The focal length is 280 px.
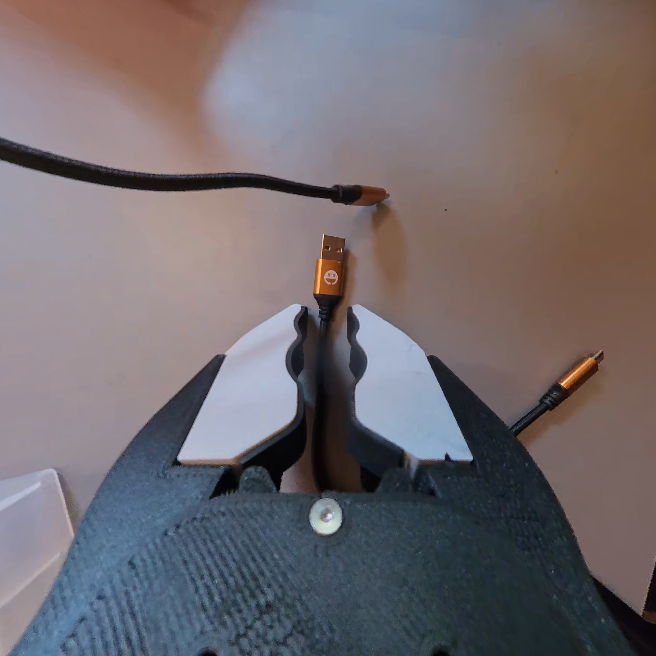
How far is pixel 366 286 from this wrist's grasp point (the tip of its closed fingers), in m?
0.025

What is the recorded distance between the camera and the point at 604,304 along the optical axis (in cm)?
15.0

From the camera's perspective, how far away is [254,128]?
14.4cm

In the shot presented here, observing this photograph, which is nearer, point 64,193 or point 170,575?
point 170,575

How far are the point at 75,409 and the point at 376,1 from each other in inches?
10.44

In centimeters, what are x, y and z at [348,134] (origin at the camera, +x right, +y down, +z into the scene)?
(1.1, -10.2, 14.5)

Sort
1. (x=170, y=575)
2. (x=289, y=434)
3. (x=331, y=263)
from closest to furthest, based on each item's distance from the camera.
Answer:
(x=170, y=575) → (x=289, y=434) → (x=331, y=263)

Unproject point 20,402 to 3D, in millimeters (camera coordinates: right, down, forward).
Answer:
(-162, 39, 145)

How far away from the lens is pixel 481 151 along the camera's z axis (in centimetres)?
14.7

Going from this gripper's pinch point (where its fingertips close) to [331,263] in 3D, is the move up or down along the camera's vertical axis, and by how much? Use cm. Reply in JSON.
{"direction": "up", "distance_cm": 2.3}

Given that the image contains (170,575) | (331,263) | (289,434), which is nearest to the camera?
(170,575)

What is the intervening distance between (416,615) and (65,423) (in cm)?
18.5

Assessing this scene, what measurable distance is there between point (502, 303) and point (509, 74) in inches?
4.75

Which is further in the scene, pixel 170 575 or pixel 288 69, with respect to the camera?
pixel 288 69

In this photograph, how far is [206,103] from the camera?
143 mm

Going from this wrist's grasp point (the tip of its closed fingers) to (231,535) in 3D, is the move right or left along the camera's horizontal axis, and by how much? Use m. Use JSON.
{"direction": "left", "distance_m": 0.016}

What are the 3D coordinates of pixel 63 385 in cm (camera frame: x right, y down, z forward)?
(-13.9, 3.0, 14.5)

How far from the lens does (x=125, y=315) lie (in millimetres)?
145

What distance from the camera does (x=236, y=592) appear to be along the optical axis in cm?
4.1

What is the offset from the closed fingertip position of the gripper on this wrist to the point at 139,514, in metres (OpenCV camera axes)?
(-0.036, 0.045, -0.091)

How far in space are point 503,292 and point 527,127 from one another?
0.088 metres

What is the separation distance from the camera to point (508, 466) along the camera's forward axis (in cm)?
6.2

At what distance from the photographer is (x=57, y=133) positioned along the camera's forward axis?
0.141 meters

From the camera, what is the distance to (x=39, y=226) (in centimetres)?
14.2

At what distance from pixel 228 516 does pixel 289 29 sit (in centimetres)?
21.0

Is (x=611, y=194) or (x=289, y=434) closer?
(x=289, y=434)

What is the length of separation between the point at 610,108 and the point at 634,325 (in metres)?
0.117
